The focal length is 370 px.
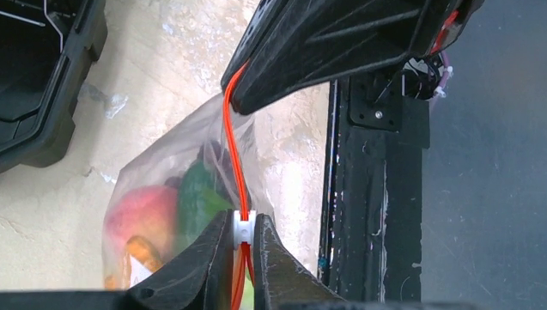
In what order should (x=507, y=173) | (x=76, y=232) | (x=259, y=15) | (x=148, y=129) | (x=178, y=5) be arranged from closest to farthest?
(x=259, y=15)
(x=76, y=232)
(x=148, y=129)
(x=178, y=5)
(x=507, y=173)

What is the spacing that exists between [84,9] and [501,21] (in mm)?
567

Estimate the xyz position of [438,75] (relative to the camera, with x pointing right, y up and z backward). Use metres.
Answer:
(0.219, 0.106, -0.497)

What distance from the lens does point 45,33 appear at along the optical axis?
391 millimetres

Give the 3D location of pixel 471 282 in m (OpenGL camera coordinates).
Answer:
(0.236, -0.152, -0.444)

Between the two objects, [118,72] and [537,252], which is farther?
[537,252]

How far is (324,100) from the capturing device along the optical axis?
0.465 m

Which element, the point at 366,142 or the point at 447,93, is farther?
the point at 447,93

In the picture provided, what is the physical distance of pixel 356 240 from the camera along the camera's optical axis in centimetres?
42.4

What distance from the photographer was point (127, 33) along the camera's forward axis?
42.0 cm

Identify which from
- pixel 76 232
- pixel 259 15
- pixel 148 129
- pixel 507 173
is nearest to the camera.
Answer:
pixel 259 15

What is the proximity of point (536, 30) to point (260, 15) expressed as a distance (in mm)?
616

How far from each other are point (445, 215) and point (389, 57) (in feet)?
1.179

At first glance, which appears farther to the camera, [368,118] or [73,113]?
[368,118]

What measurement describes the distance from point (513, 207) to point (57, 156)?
1.785 ft

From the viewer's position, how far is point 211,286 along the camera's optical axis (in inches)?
3.00

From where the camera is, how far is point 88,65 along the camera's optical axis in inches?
15.38

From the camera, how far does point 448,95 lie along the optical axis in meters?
0.503

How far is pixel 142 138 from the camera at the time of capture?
1.300 feet

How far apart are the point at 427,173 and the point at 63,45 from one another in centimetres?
41.6

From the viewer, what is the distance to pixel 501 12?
56.6 centimetres

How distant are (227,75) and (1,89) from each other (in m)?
0.345

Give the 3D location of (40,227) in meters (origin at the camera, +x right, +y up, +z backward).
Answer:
(-0.226, -0.070, -0.350)
